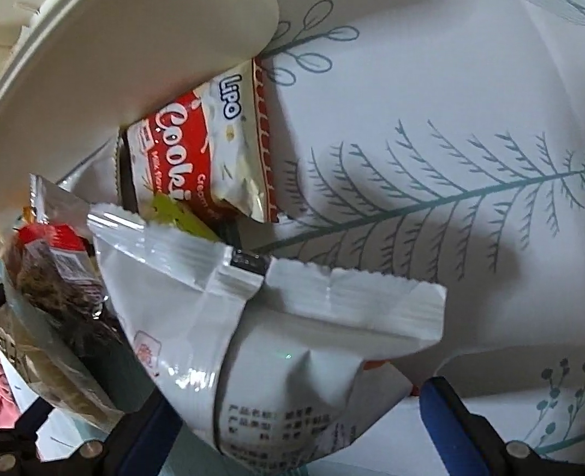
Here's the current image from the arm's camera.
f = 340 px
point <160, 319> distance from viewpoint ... 0.074 meters.
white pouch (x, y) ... <281, 360>
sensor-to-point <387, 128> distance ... 0.115 meters.
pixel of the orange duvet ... Not found.
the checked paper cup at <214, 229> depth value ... Not in view.
